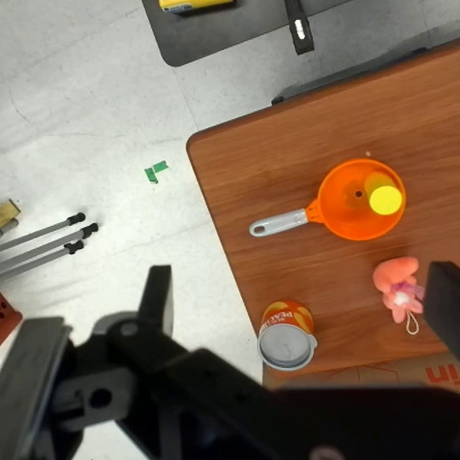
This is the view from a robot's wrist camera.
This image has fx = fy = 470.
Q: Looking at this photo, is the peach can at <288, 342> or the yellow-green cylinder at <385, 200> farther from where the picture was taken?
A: the peach can
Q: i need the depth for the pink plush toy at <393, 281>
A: 53.8 centimeters
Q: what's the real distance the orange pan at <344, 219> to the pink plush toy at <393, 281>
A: 9.0 centimeters
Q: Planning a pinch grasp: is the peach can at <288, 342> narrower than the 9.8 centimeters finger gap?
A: yep
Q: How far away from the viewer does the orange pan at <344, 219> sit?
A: 53.7 centimeters
